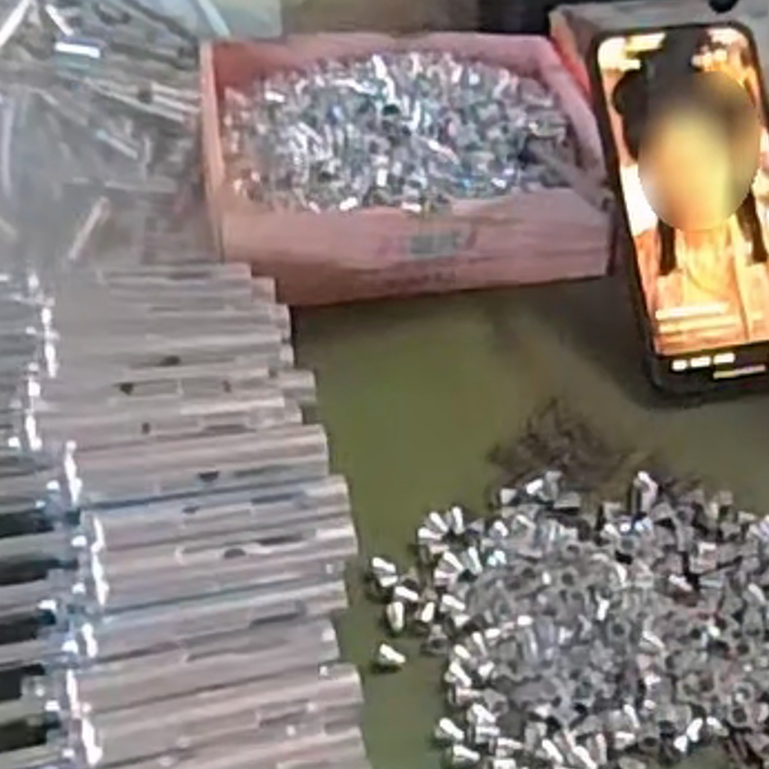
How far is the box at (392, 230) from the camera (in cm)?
59.8
